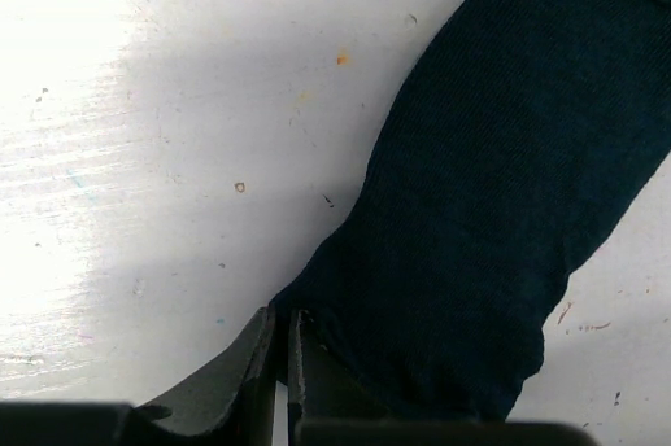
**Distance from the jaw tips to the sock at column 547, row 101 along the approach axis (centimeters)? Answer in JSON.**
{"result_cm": 4.2}

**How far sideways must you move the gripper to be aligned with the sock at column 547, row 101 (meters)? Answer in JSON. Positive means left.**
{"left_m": -0.072}

